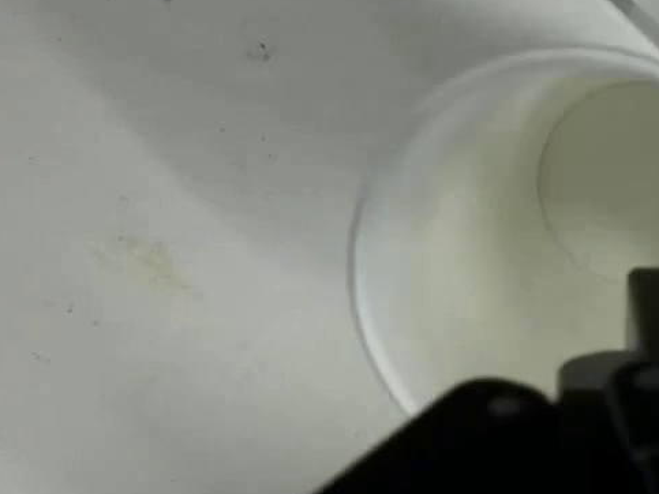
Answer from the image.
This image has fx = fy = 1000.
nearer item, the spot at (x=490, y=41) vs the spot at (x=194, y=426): the spot at (x=490, y=41)
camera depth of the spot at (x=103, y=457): 0.397 m
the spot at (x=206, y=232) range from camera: 0.354 m
